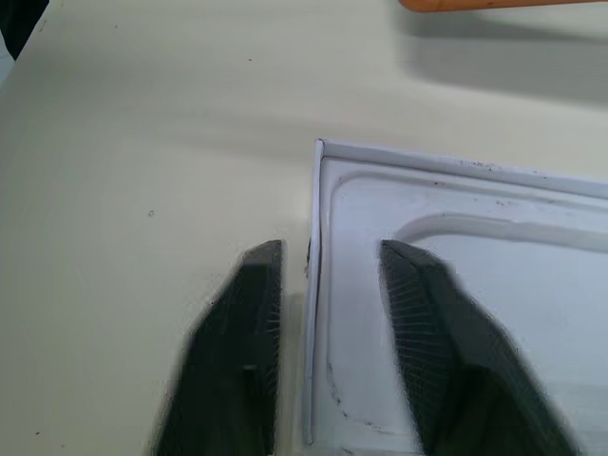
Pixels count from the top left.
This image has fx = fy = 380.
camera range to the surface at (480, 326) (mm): 64
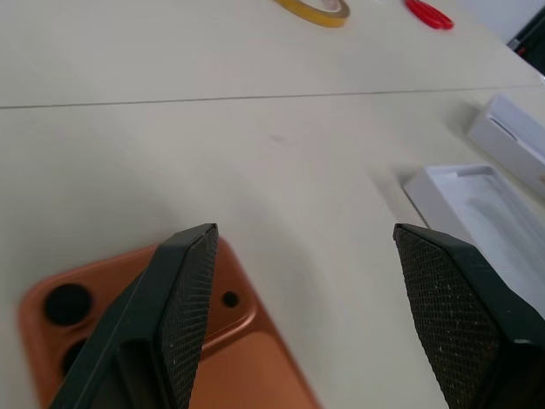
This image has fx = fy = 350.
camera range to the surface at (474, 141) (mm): 348
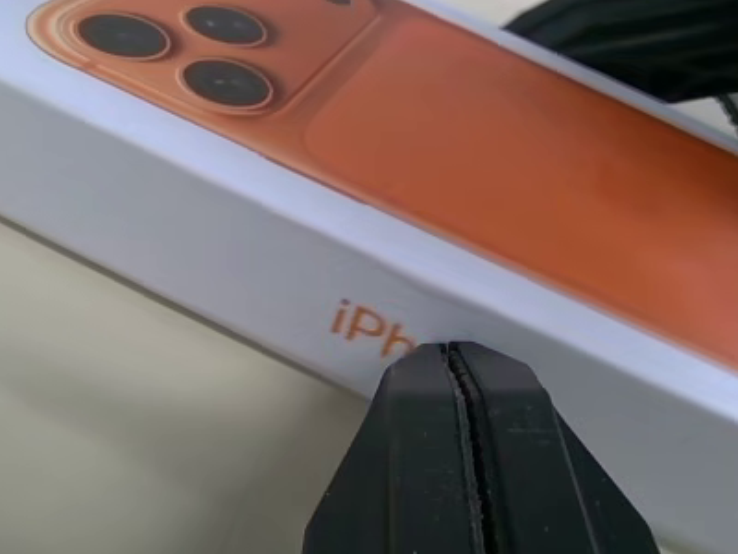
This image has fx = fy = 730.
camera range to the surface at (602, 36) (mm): 164
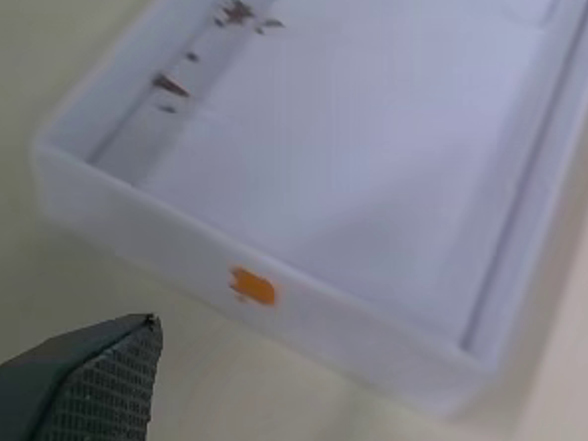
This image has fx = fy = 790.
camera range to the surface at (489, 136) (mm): 229
